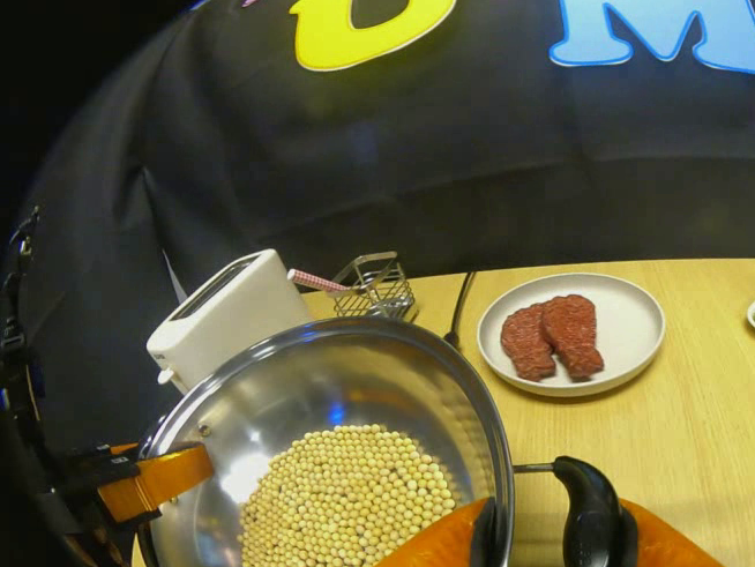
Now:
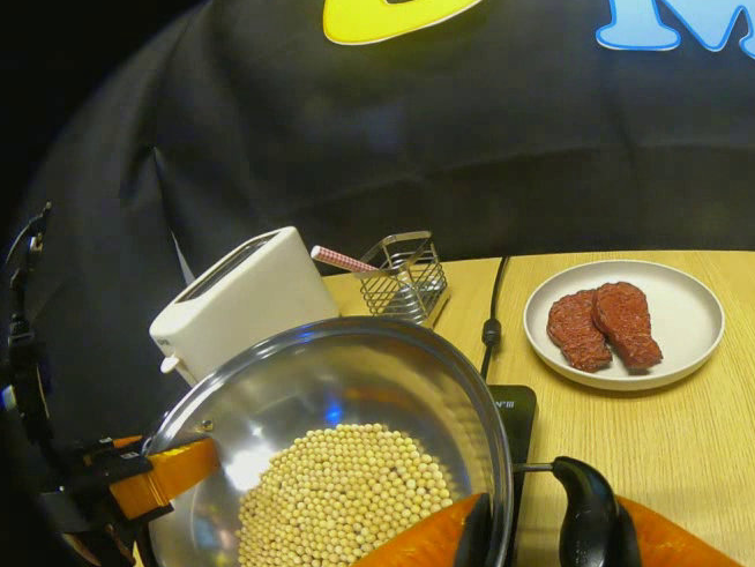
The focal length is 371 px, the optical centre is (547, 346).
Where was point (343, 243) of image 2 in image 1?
[318, 264]
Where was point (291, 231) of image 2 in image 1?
[271, 253]
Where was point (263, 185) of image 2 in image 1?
[245, 206]
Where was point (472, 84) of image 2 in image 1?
[434, 108]
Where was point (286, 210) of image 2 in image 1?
[268, 231]
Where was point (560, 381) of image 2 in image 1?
[508, 389]
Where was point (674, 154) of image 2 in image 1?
[627, 167]
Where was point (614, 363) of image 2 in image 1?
[559, 371]
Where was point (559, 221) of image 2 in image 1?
[519, 236]
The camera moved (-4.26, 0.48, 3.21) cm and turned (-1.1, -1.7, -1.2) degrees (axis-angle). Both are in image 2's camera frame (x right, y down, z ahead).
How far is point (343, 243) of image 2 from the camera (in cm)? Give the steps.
Same point in image 1: (318, 264)
Lens distortion: too large to triangulate
Estimated depth ~ 58.6 cm
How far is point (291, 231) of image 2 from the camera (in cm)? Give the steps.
Same point in image 1: (271, 253)
Lens distortion: too large to triangulate
Estimated depth ~ 35.4 cm
